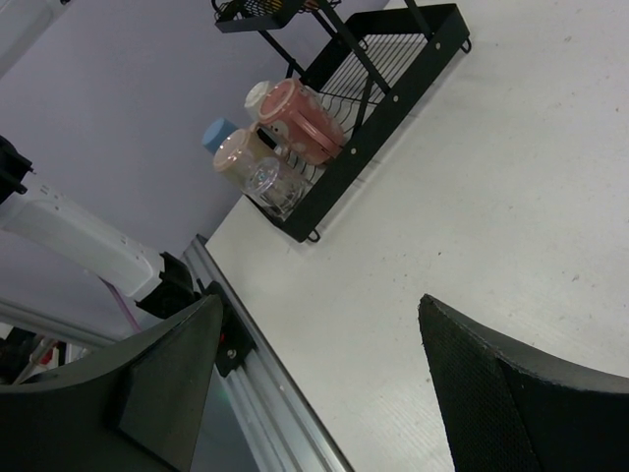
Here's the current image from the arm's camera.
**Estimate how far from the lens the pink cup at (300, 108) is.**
560 millimeters

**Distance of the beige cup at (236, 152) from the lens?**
583 millimeters

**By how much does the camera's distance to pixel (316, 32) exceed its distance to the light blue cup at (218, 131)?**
174 millimeters

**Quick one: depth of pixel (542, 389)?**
62 millimeters

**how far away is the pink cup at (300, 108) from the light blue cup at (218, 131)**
167 millimeters

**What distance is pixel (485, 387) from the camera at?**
85 millimeters

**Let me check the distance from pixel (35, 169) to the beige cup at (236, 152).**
387 millimeters

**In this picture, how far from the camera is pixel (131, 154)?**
739 millimeters

